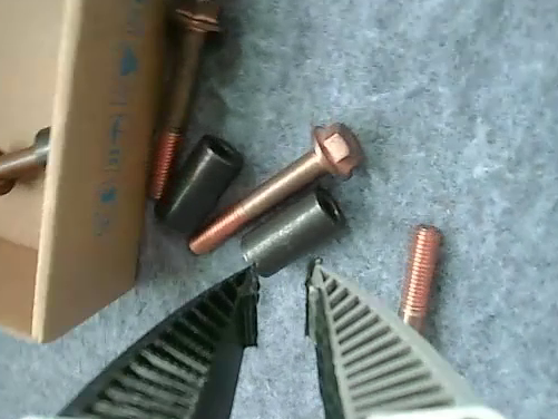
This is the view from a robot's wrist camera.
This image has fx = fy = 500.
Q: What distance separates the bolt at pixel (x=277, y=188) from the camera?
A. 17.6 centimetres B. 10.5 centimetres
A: A
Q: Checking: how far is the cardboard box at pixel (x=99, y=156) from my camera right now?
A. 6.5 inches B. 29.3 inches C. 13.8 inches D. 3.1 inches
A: A
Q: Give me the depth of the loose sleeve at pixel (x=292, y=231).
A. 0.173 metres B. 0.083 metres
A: A
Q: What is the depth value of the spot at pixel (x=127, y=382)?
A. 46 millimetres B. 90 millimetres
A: B
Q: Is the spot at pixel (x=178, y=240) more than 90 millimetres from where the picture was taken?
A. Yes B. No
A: A
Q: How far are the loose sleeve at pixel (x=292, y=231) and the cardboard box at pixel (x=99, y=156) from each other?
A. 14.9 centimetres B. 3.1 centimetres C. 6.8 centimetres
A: C
